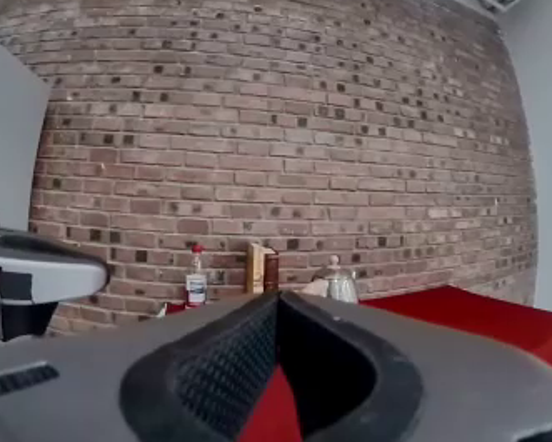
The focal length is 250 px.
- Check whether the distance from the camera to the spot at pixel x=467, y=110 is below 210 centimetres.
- Yes
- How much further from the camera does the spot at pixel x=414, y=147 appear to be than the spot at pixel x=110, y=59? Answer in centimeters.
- 25.4 centimetres
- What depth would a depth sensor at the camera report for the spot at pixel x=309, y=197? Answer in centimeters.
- 93.9 centimetres
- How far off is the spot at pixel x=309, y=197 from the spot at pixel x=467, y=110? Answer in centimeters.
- 105.9 centimetres
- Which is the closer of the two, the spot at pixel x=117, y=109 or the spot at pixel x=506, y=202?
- The spot at pixel x=117, y=109
